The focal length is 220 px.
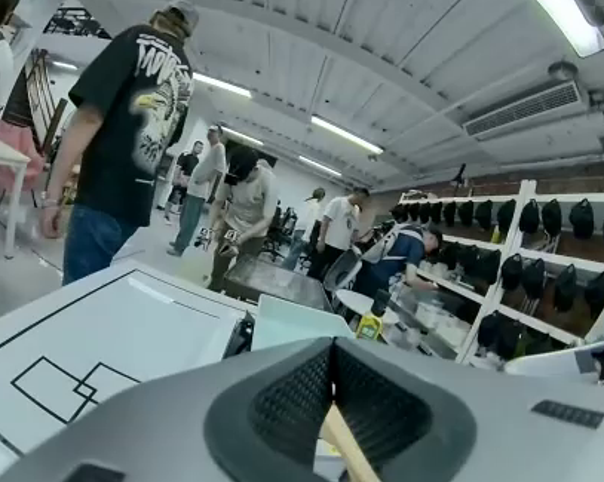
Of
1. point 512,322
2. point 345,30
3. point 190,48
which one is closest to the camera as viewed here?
point 512,322

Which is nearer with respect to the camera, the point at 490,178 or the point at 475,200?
the point at 475,200

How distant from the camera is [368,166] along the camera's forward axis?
441.4cm

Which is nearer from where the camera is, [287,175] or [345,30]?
[345,30]

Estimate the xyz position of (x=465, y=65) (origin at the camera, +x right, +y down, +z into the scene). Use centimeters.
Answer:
(142.2, -157.6, 136.3)

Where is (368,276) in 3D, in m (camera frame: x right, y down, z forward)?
(0.564, 0.308, 1.839)

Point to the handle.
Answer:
(350, 461)

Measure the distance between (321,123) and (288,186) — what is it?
1.769m

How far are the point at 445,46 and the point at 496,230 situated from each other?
170.4cm

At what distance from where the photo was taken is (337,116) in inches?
134.99

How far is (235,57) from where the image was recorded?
8.757 ft

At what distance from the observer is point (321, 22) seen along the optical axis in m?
1.631

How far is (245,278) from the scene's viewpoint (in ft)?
3.995

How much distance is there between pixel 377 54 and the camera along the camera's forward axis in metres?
1.760

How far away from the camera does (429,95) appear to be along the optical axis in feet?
6.082

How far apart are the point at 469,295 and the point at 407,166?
314.9 centimetres

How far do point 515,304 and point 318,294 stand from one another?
1.624m

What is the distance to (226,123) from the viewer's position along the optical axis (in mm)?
4509
